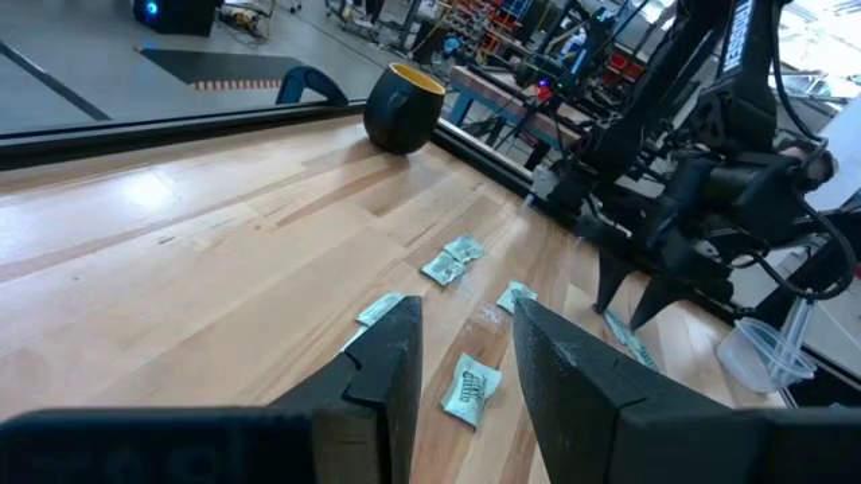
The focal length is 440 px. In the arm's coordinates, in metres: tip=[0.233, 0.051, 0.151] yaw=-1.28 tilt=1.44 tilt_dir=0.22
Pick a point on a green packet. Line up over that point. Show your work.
Green packet: pixel (476, 378)
Going straight down, the gripper lands: below the picture
Offset right in the picture ~ 0.097 m
Offset up in the picture ~ 0.157 m
Picture right, in the arm's axes = (cos(yaw), sin(yaw)) = (cos(-1.28), sin(-1.28)) = (0.287, -0.958)
Picture up, in the arm's axes = (-sin(yaw), cos(yaw)) = (0.958, 0.287)
Move = offset right * picture right + offset up * picture up = 0.097 * (0.287, -0.958) + 0.157 * (0.958, 0.287) = (0.178, -0.048) m
Target = tip + move = (0.233, 0.051) + (0.178, -0.048) = (0.411, 0.003) m
Distance to move = sqrt(0.178**2 + (-0.048)**2) = 0.184 m
Lined up to begin with (within 0.02 m)? 0.184 >= 0.02, so no
